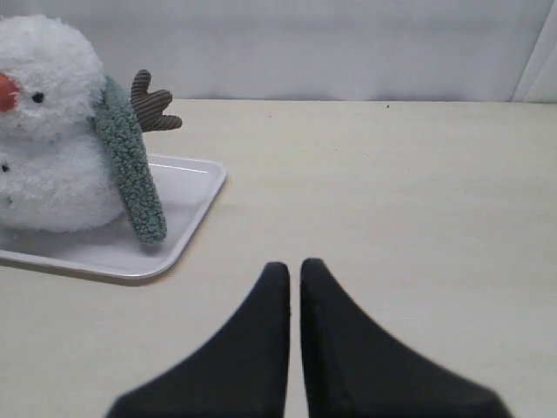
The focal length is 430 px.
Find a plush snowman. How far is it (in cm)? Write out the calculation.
Location: (74, 173)
Edges: (73, 231), (93, 48)
Apparent size = sqrt((93 - 73)^2 + (231 - 48)^2) = 184 px
Actual size: about 16.1 cm
Depth = focal length * actual size / apparent size = 430 * 16.1 / 184 = 37.6 cm
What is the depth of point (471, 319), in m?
0.339
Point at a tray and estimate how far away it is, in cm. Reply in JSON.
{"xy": [107, 252], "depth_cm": 39.3}
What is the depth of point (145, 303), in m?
0.346
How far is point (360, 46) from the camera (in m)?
0.654
